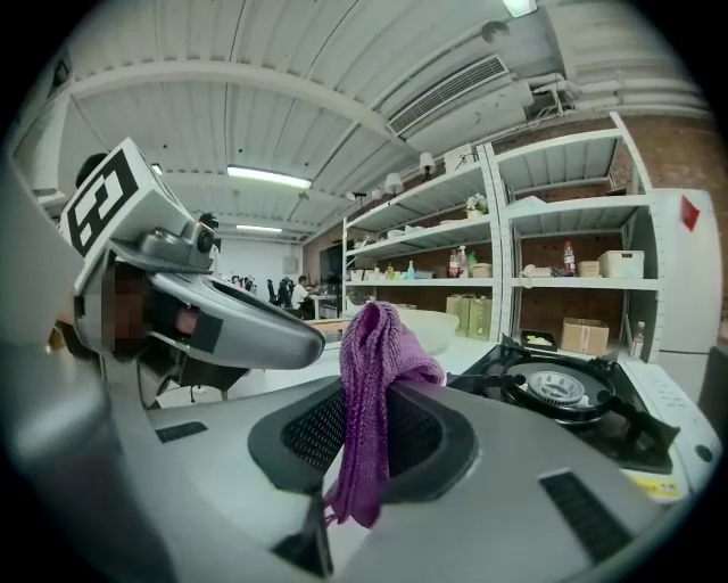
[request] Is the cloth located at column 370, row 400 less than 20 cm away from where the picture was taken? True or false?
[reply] true
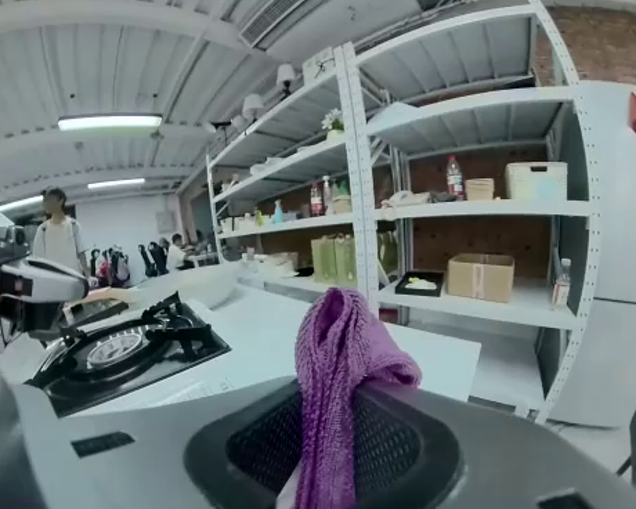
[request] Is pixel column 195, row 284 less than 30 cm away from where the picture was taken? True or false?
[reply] false
